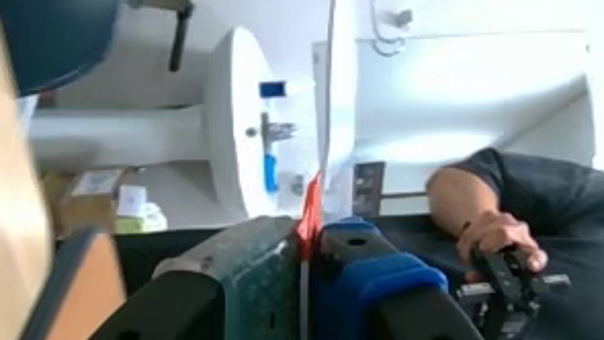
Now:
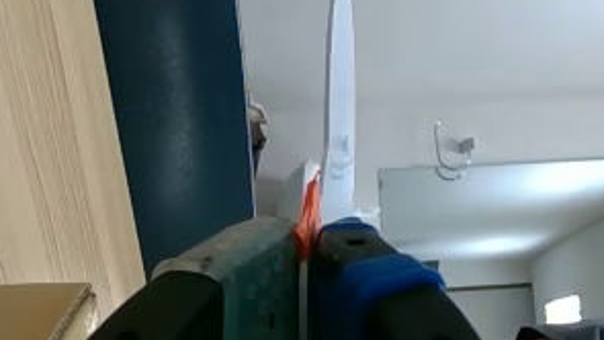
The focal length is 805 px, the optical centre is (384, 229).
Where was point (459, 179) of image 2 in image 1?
[398, 55]
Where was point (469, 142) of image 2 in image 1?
[407, 14]
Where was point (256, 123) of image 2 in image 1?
out of view
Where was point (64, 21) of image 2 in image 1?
out of view
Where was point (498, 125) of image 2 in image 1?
out of view
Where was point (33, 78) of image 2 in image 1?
out of view
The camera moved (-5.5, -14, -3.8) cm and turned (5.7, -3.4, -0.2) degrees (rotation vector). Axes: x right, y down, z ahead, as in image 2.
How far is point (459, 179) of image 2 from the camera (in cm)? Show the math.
Match in image 1: (398, 55)
Lens distortion: small
Corrected for the turn = (398, 55) rotated by (-5.7, 3.4, 0.2) degrees = (446, 137)
Disparity in y = 137 - 179 = -42 px
Pixels from centre = 137 - 229 = -92 px
Depth = (focal length * move down - pixels from centre * move ahead) / disparity = (805 * (-14) - (-92) * (-3.8)) / (-42) = (-11270 - 349.6) / (-42) = -11619.6 / (-42) = 276.7 cm
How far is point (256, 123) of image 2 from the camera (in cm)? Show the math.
Match in image 1: out of view, so can't triangulate
Depth: about 237.6 cm
